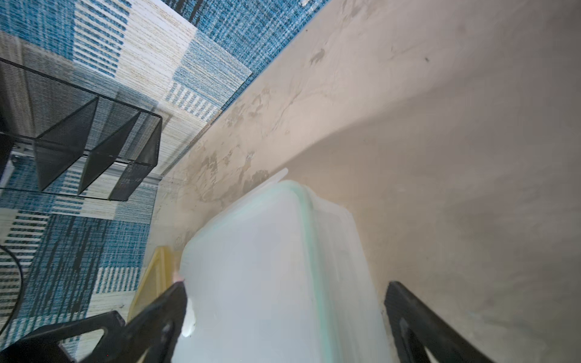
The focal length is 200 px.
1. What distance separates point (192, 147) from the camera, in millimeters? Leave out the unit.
550
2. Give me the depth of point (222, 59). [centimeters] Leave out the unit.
38.3
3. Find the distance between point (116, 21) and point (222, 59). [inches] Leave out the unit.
6.4
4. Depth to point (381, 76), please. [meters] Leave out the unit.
0.187
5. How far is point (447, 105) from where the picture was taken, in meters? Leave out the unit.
0.144
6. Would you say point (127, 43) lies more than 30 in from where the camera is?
No
